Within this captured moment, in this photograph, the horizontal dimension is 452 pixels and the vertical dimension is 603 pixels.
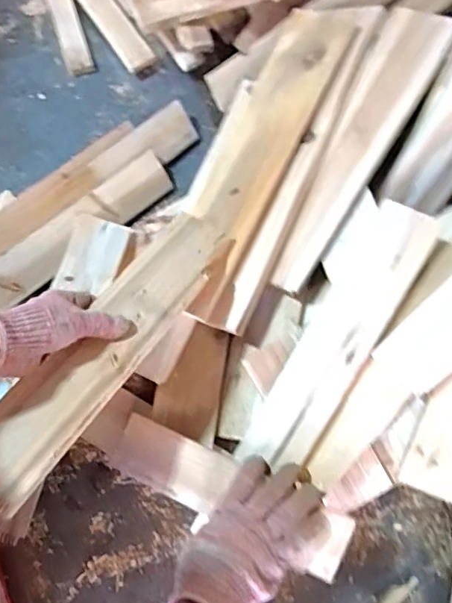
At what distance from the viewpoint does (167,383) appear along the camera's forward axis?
2.118 feet

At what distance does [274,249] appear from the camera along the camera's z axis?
65.9 centimetres

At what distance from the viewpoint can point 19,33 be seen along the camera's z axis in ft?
2.634

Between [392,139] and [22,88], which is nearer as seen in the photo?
[392,139]

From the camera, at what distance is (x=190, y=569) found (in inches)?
18.86

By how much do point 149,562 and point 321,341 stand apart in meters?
0.332

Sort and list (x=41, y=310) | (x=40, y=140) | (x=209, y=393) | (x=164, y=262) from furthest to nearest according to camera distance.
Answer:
(x=40, y=140), (x=209, y=393), (x=164, y=262), (x=41, y=310)

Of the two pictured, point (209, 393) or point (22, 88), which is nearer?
point (209, 393)

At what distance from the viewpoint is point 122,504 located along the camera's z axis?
62.2cm

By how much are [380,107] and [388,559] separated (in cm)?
53.7

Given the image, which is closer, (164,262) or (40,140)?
(164,262)

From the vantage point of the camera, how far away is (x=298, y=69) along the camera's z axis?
2.240 feet

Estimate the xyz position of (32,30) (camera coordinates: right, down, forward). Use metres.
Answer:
(-0.290, -0.392, 0.804)

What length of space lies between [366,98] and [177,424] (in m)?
0.445

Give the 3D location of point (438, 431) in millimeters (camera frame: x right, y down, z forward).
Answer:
(215, 138, 566)

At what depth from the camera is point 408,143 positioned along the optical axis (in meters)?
0.701

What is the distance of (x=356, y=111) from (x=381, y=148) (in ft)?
0.178

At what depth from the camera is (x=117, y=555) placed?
0.599 m

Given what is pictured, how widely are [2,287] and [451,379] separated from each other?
0.527 meters

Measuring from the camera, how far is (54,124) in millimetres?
763

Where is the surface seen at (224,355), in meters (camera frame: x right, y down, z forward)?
(-0.006, 0.073, 0.679)

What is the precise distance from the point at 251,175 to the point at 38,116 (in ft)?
1.089

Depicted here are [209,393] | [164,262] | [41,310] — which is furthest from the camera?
[209,393]
